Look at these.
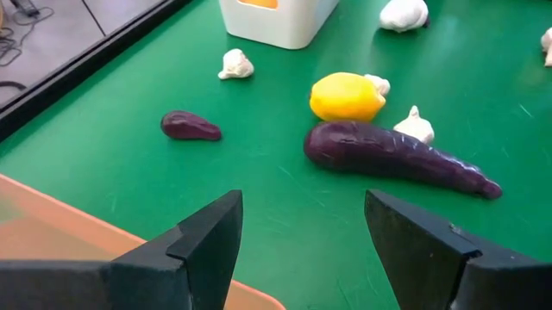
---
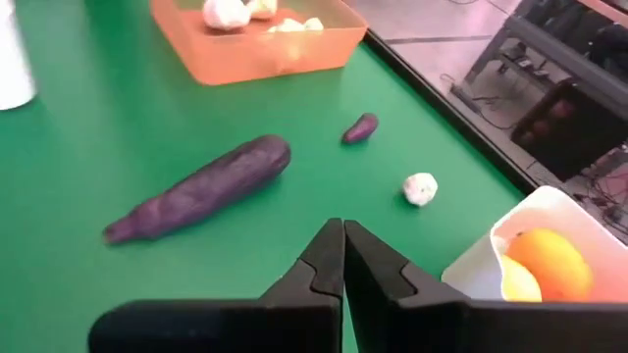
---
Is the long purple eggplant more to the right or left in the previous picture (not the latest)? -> right
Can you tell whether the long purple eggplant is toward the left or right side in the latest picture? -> left
